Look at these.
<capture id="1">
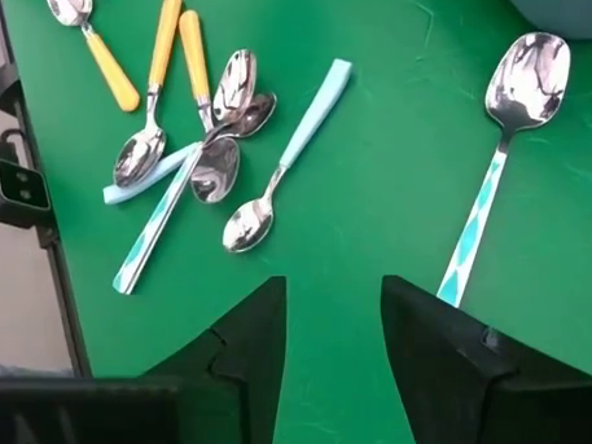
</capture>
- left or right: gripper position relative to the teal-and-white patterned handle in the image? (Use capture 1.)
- Right.
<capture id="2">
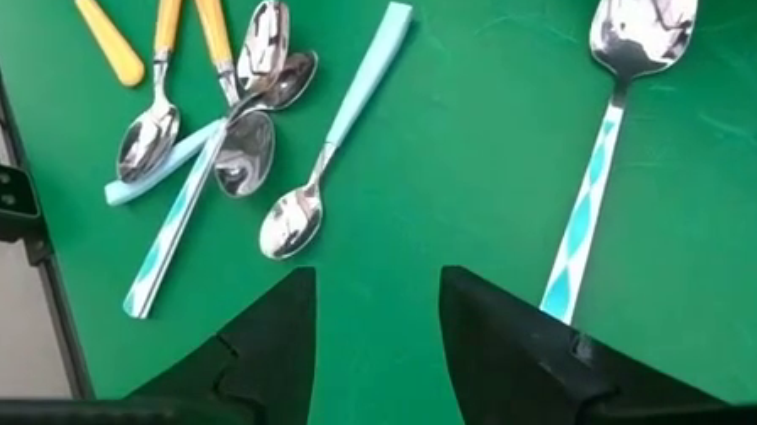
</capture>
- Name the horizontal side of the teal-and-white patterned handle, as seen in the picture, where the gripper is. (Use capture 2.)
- Right.
